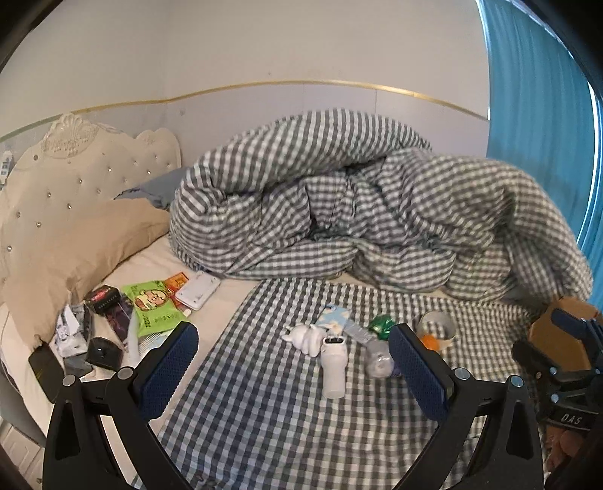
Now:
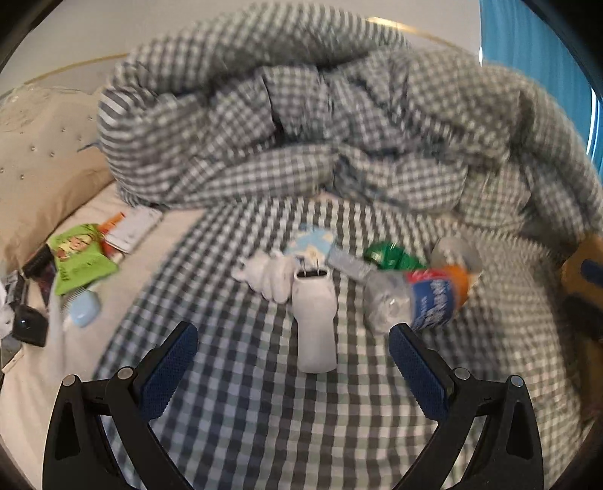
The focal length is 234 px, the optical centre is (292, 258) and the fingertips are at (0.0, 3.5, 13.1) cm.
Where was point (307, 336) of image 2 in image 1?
[328, 376]
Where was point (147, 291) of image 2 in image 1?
[222, 344]
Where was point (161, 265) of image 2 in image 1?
[229, 326]
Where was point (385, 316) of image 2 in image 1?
[376, 368]
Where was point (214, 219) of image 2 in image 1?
[265, 294]
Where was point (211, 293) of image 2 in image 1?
[266, 348]
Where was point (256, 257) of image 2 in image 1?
[297, 326]
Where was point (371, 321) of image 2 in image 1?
[368, 370]
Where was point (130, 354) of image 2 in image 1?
[213, 384]
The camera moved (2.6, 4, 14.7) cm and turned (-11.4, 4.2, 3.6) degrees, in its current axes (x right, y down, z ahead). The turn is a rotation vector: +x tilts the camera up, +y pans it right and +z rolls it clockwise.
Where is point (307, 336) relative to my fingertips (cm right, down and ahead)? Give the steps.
In image 1: (328, 376)
Lens distortion: too large to triangulate
Depth by eye ≈ 19.0 cm
Right of the camera ≈ 1.2 cm
Down from the camera ≈ 6.6 cm
Offset = (right, down, depth) − fingertips = (1.2, 6.6, 19.0) − (0.0, 3.5, 13.1) = (1.2, 3.1, 5.9) cm
Between the fingers? no
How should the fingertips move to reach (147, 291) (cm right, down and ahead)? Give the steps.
In image 1: (222, 344)
Lens distortion: too large to triangulate
Depth by eye ≈ 22.5 cm
Right of the camera ≈ -16.4 cm
Down from the camera ≈ 3.8 cm
Offset = (right, down, depth) − fingertips = (-16.4, 3.8, 22.5) − (0.0, 3.5, 13.1) = (-16.4, 0.3, 9.4) cm
Between the fingers? no
